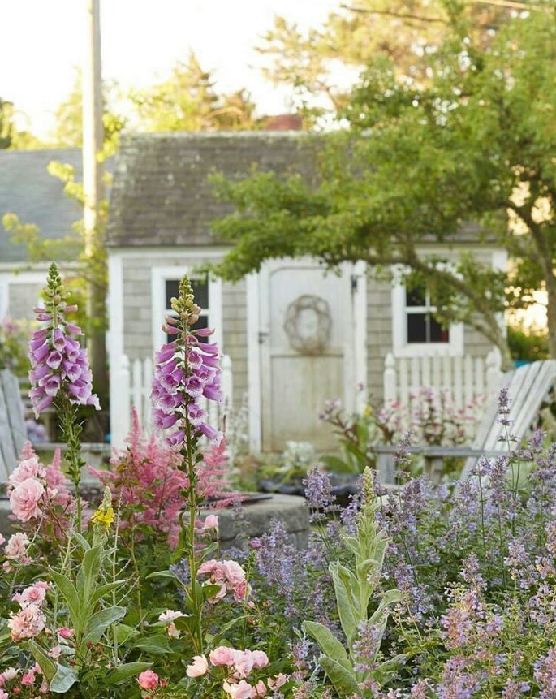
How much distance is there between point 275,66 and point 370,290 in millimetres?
12757

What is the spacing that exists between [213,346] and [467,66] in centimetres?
820

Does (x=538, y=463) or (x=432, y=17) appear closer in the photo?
(x=538, y=463)

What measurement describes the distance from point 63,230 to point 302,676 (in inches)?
774

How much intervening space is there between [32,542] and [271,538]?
2.28 ft

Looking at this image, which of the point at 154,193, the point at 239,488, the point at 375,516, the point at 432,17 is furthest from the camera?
the point at 432,17

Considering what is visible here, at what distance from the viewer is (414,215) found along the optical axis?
10.4m

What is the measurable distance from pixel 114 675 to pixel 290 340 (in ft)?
38.2

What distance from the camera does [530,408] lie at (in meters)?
7.02

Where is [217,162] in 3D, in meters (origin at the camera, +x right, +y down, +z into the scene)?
(-0.76, -2.34, 15.09)

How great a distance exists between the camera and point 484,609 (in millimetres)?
2847

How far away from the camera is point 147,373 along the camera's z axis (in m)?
13.1

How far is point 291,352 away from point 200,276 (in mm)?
2221

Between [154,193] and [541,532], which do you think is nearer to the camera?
[541,532]

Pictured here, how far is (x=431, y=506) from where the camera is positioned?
3.88 meters

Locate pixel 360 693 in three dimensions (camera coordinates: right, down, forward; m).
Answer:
(0.18, 0.74, 2.59)

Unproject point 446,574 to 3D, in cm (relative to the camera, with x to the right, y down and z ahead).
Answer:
(49, 66, 351)

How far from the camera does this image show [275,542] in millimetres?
3600

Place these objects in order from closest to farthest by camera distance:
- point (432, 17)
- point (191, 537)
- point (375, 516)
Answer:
1. point (191, 537)
2. point (375, 516)
3. point (432, 17)

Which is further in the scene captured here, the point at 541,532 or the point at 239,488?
the point at 239,488

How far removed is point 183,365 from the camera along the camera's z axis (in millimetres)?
2877

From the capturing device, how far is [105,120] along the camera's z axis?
54.8 ft

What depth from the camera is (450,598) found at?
3.15 metres
